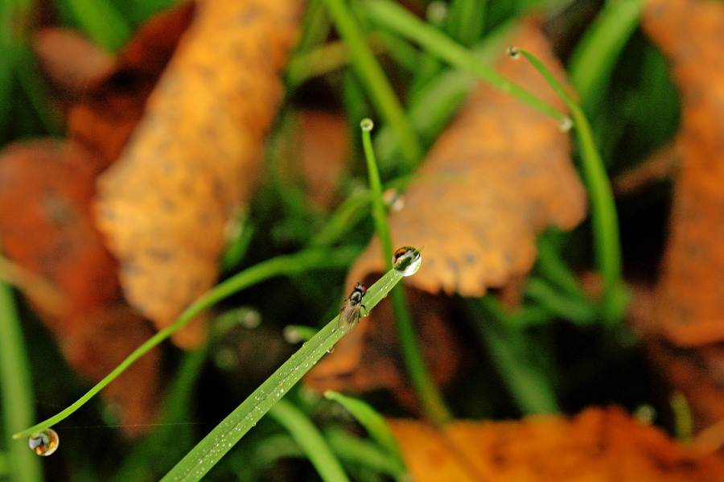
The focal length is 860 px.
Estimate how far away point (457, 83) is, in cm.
8.8
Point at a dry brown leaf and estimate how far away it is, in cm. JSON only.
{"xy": [466, 225], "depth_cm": 7.1}
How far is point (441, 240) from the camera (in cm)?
7.0
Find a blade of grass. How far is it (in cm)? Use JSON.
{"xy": [208, 301], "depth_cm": 7.2}
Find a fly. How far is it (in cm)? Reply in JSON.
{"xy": [351, 309], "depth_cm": 6.2}
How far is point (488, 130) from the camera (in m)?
0.080
